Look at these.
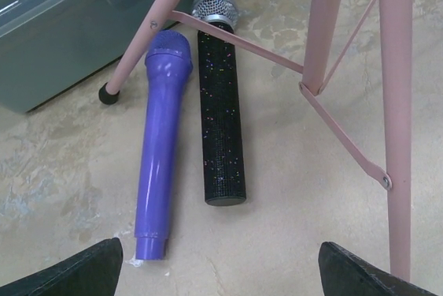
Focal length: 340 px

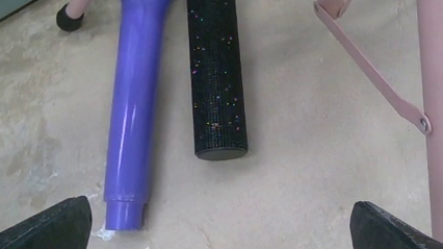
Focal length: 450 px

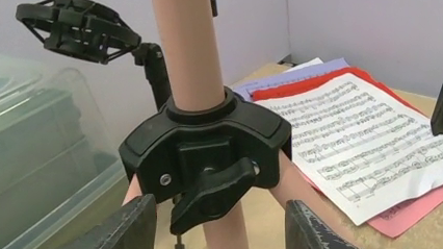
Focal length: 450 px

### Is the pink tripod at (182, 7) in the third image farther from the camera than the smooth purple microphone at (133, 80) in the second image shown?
No

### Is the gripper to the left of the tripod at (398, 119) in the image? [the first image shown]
Yes

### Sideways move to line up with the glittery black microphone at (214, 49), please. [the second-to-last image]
Left by 0.5 in

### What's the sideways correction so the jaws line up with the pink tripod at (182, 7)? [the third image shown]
Left by 0.5 in

